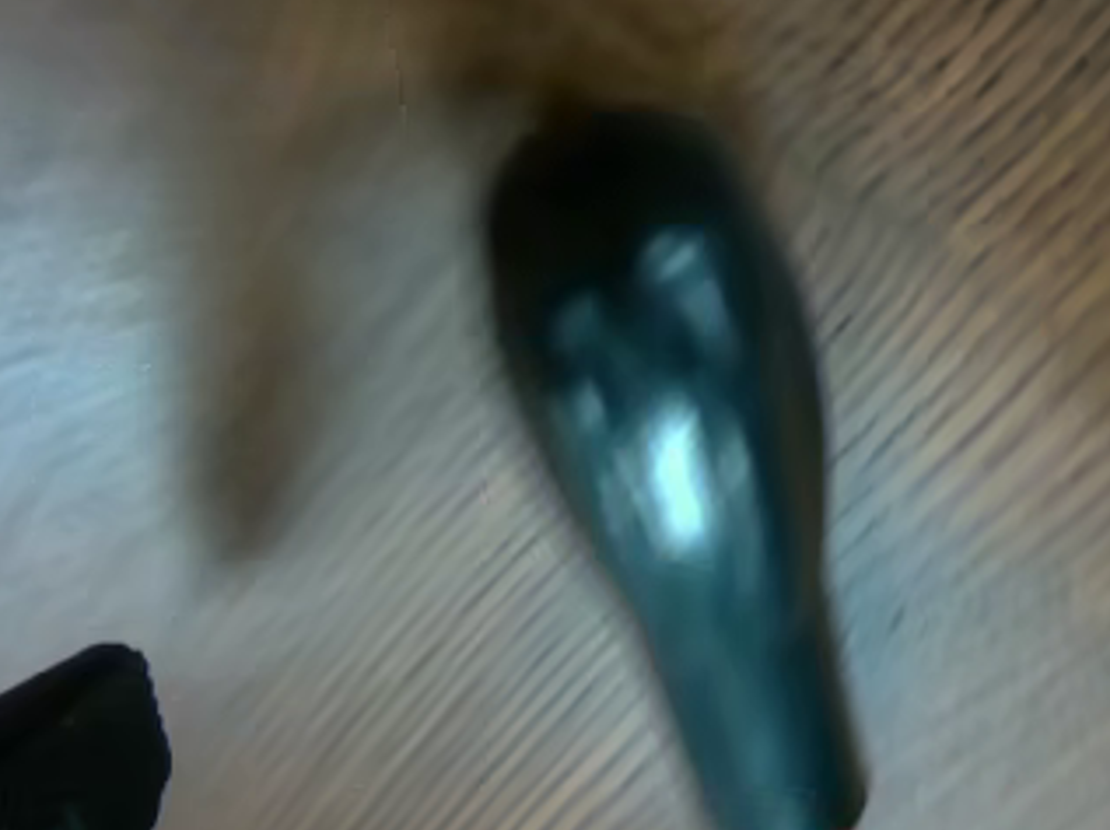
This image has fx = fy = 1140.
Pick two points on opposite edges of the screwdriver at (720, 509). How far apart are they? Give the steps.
True span ≈ 1.8 cm
Edges: (599, 563), (823, 464)
Span in the image = √((823 - 599)² + (563 - 464)²) = 245 px
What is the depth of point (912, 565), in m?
0.112
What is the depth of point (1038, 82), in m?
0.086
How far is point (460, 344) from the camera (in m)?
0.095
